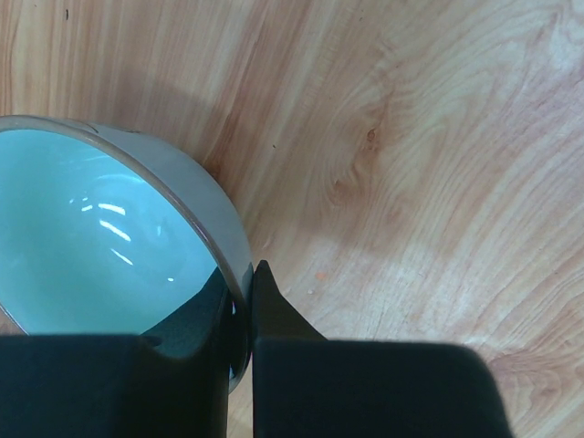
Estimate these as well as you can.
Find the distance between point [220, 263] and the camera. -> Roughly 4.2 in.
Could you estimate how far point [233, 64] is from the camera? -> Roughly 6.0 in.
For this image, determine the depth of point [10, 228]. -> Roughly 5.7 in.
